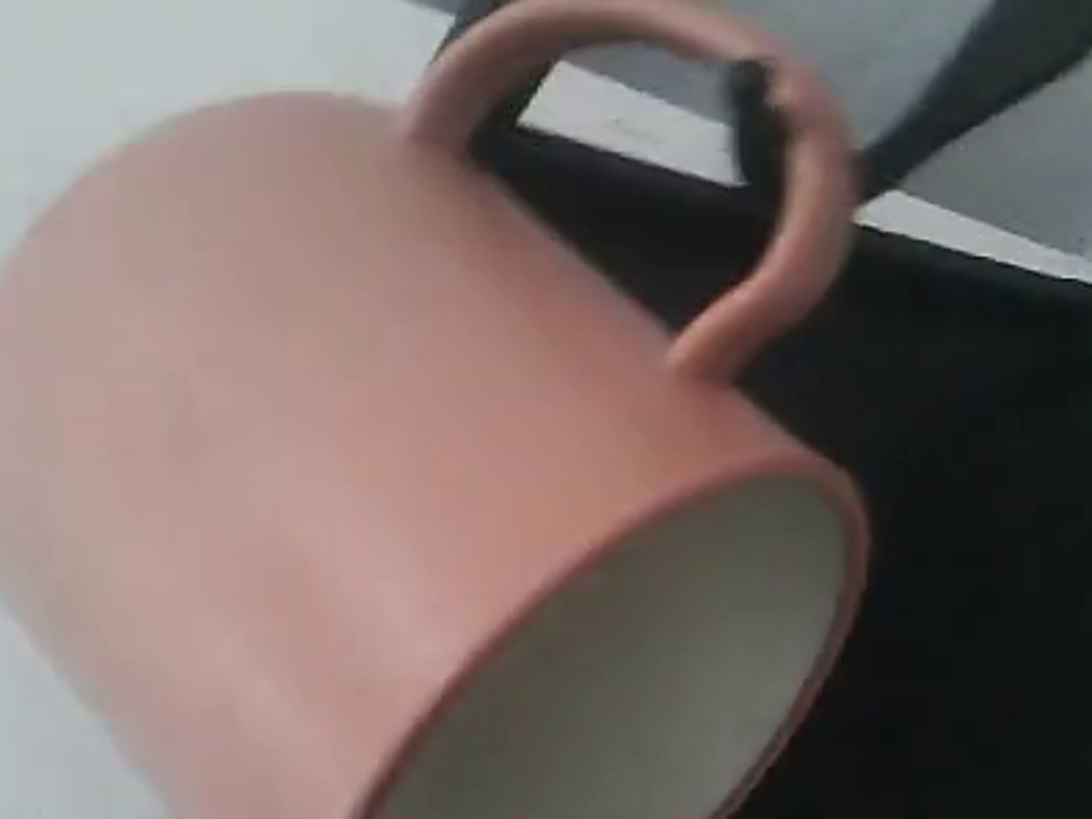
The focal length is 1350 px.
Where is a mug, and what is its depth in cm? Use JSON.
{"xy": [428, 566], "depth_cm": 12.9}
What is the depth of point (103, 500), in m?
0.15
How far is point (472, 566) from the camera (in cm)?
12.8
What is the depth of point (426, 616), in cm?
12.7
